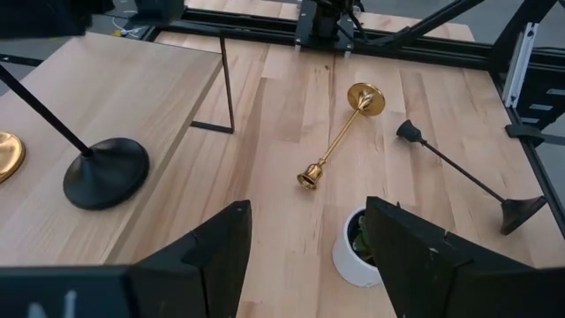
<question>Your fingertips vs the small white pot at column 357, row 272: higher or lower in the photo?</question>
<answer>higher</answer>
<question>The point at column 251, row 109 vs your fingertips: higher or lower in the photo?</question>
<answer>higher</answer>
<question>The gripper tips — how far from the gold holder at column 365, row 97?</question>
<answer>401 mm</answer>
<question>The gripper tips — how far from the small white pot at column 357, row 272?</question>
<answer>236 mm</answer>
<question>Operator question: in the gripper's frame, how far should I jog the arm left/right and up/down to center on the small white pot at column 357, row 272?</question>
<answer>right by 69 mm, down by 164 mm</answer>
